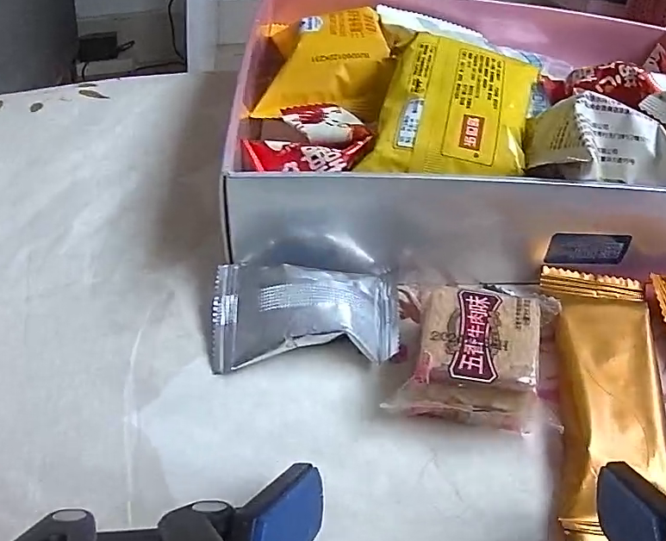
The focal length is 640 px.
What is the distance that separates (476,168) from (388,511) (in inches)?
4.62

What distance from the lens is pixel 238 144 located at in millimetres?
215

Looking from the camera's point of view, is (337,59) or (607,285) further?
(337,59)

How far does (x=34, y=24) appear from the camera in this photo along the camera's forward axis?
786mm

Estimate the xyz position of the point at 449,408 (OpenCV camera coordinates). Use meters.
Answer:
(0.032, 0.039, 0.175)

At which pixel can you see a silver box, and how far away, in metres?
(465, 223), 0.206 metres

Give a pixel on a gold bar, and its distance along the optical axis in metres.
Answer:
(612, 395), 0.178 metres

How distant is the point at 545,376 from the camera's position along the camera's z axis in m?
0.195

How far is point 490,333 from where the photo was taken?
183 millimetres

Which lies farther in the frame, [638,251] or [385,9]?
[385,9]

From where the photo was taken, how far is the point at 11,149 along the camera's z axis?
0.929 feet

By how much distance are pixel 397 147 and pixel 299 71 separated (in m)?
0.074

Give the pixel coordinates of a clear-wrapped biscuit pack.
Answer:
(474, 357)

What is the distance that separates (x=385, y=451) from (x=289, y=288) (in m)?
0.059

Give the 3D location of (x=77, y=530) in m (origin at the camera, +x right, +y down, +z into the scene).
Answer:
(-0.041, 0.038, 0.088)

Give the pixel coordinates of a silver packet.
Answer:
(301, 318)

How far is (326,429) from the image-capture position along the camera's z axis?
18.0 centimetres

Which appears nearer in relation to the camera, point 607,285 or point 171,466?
point 171,466

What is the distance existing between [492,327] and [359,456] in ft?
0.177

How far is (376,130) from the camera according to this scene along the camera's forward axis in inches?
9.22

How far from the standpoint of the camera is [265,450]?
0.175m
